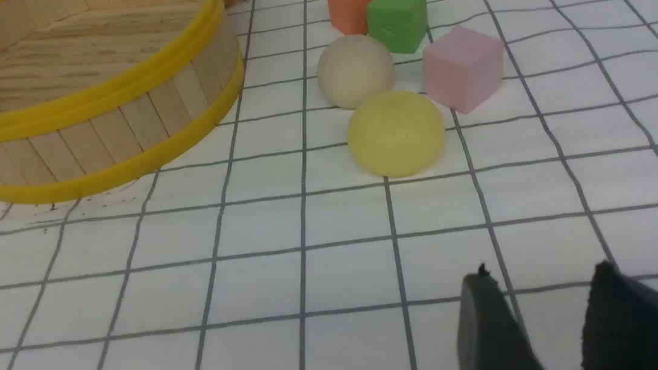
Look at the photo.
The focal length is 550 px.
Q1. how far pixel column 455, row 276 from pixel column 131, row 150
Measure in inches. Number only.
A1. 8.2

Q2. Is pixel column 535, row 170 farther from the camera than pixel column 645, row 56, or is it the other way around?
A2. pixel column 645, row 56

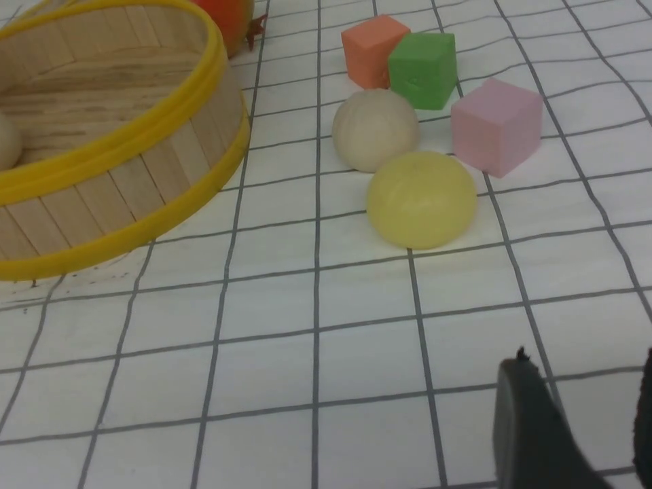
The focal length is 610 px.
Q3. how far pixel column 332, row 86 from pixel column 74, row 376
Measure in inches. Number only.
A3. 10.2

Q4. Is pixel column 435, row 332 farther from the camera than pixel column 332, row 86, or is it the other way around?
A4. pixel column 332, row 86

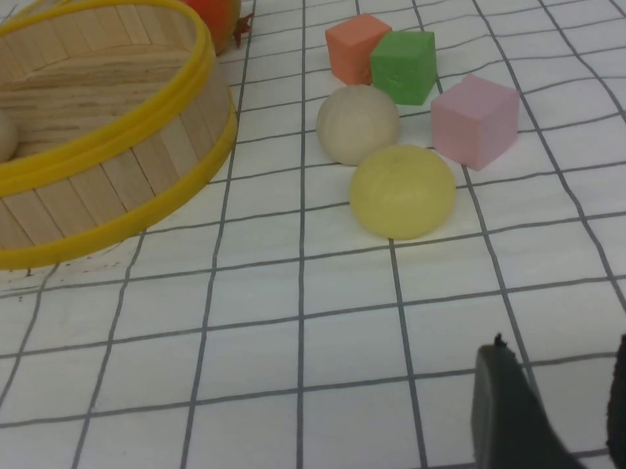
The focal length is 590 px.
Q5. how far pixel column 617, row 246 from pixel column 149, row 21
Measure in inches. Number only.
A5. 13.3

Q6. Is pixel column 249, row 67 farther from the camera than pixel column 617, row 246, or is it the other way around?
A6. pixel column 249, row 67

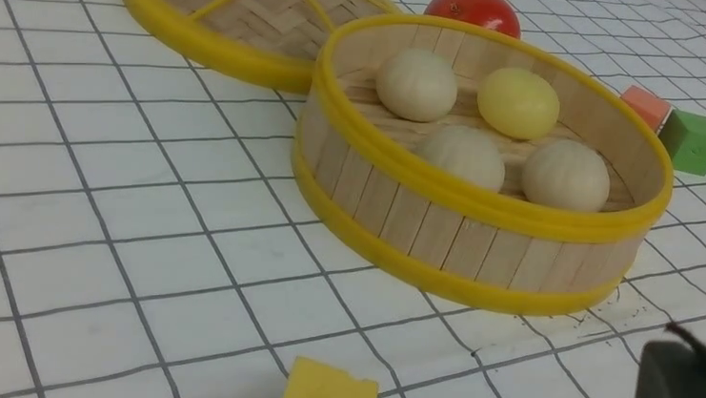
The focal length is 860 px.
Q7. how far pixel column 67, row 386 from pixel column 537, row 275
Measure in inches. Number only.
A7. 9.1

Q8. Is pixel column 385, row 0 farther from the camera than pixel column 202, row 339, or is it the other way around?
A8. pixel column 385, row 0

